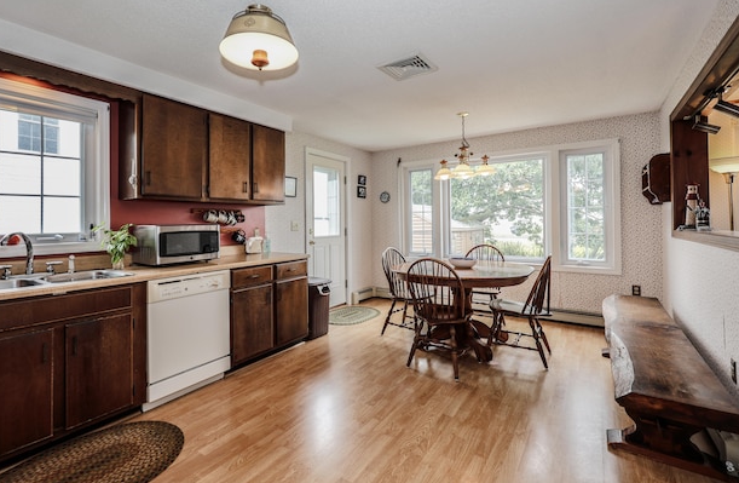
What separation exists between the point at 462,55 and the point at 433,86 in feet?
1.85

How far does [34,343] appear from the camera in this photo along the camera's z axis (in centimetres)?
188

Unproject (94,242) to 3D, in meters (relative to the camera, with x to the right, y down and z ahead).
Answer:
(-2.02, 0.01, 2.68)

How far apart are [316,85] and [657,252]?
384cm

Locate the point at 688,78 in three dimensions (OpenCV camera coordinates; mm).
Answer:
(2253, -1152, 2534)

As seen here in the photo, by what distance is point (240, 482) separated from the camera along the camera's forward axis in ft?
5.59

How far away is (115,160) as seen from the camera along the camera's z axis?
2.79 meters

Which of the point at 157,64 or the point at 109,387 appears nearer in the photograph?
the point at 109,387

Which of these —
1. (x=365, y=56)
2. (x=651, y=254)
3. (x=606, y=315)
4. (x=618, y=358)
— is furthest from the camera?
(x=651, y=254)

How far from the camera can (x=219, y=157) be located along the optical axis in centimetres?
322

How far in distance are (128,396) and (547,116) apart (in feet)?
14.7

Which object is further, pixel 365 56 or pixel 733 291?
pixel 365 56

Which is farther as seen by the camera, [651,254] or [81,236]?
[651,254]

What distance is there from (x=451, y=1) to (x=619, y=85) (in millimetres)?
2050

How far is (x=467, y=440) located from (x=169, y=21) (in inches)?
115

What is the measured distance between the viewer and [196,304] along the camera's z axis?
104 inches

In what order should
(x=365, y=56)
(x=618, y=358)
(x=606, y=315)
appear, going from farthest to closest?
(x=606, y=315), (x=365, y=56), (x=618, y=358)

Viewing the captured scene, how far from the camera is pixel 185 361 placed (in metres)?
2.58

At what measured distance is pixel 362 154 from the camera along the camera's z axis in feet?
18.4

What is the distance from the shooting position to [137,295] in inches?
91.2

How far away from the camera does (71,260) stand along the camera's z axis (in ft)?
8.07

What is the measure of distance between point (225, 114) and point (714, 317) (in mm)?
3833

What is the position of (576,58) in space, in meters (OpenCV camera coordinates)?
(1.47, -1.30, 2.57)
